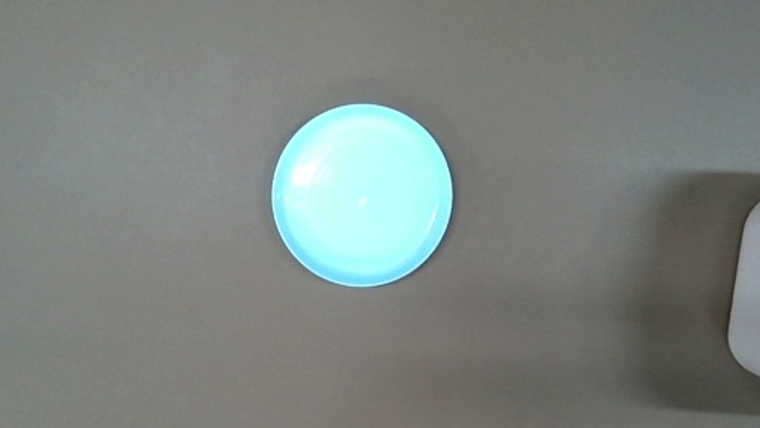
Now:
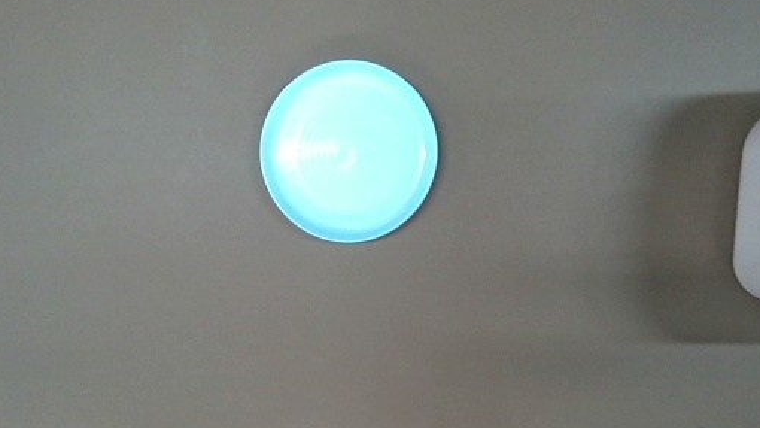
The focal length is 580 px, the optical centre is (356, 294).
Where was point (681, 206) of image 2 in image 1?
[682, 276]
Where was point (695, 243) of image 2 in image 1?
[692, 313]
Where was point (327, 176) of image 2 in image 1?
[337, 217]
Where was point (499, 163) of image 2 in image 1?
[510, 219]
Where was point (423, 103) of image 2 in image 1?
[441, 153]
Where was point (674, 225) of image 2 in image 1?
[674, 294]
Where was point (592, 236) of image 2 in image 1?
[595, 298]
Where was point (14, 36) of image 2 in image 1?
[23, 44]
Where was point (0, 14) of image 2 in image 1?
[11, 20]
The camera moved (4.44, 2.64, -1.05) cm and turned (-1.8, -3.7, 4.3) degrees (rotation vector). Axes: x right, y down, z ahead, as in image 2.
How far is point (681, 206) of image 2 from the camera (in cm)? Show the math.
Same point in image 1: (682, 276)
Lens distortion: small
With the camera's turn undone = (682, 276) rotated by (1.8, 3.7, -4.3) degrees = (731, 230)
Shift in x = 731 - 681 = 50 px
Pixels from centre = 731 - 356 = 375 px
Depth = (focal length · move right - pixels from centre · move ahead) / shift = (580 · 4.44 - 375 · (-1.05)) / 50 = (2575.2 - (-393.75)) / 50 = 2968.95 / 50 = 59.4 cm
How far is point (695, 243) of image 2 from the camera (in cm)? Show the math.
Same point in image 1: (692, 313)
Lens distortion: small
With the camera's turn undone = (692, 313) rotated by (1.8, 3.7, -4.3) degrees = (744, 267)
Shift in x = 744 - 695 = 49 px
Pixels from centre = 744 - 356 = 388 px
Depth = (focal length · move right - pixels from centre · move ahead) / shift = (580 · 4.44 - 388 · (-1.05)) / 49 = (2575.2 - (-407.4)) / 49 = 2982.6 / 49 = 60.9 cm
